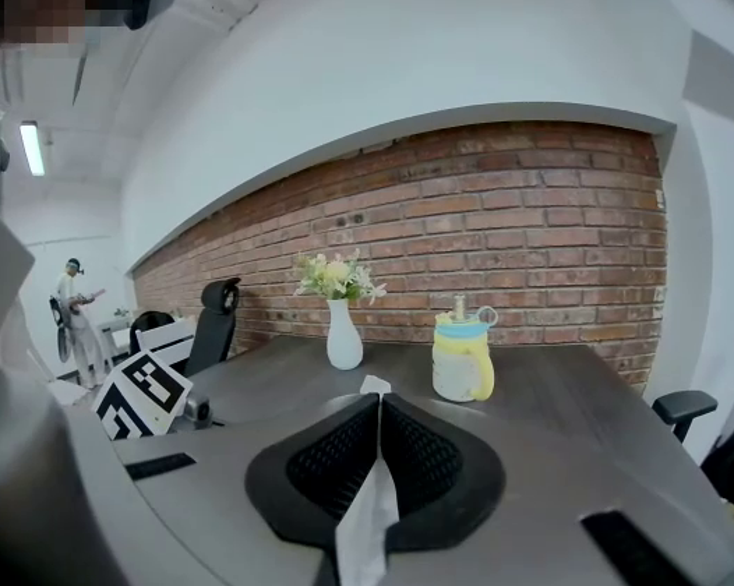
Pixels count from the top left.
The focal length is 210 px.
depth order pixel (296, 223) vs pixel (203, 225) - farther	Pixel (203, 225)
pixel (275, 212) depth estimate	86.0 centimeters
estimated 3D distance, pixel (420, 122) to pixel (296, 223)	58.4 centimeters
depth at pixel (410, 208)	62.4 centimeters
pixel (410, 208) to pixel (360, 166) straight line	23.8 centimeters
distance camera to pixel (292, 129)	58.9 centimeters
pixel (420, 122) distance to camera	46.5 centimeters
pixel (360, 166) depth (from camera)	66.4 centimeters
